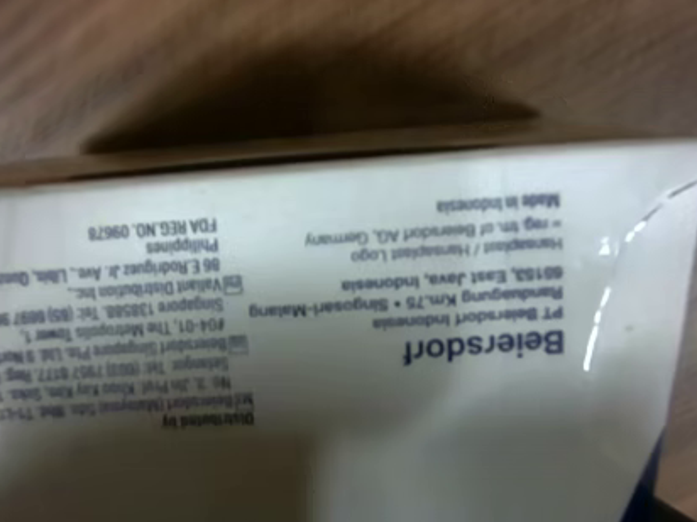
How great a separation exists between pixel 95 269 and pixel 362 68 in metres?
0.051

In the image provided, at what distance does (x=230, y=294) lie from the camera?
0.173 feet

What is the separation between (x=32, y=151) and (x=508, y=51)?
7.7 cm

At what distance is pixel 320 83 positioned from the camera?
0.085 metres

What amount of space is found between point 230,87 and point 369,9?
0.024 metres

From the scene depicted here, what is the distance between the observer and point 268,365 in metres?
0.054

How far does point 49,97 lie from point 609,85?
0.286 ft

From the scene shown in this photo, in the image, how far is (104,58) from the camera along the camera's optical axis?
8.5 cm

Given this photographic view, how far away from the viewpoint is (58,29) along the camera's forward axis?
0.274ft

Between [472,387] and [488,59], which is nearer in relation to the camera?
[472,387]

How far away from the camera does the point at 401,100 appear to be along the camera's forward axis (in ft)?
0.279

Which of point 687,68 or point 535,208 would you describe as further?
point 687,68

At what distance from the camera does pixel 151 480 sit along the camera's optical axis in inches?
2.24

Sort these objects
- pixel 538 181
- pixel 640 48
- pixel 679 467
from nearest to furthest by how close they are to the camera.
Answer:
pixel 538 181, pixel 640 48, pixel 679 467

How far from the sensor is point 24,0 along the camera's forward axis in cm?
8.2

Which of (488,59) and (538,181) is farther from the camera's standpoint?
(488,59)

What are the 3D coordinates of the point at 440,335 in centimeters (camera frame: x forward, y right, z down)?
(5.4, 0.9, 0.7)

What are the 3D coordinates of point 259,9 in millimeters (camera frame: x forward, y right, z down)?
(82, -13, -37)

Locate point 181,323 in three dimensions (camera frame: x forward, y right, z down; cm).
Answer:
(5.3, -1.6, 0.6)

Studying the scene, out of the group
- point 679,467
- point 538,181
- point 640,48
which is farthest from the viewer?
point 679,467

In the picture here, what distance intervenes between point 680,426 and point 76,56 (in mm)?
121

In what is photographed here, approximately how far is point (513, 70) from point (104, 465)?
0.076 meters

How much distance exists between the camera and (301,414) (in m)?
0.056
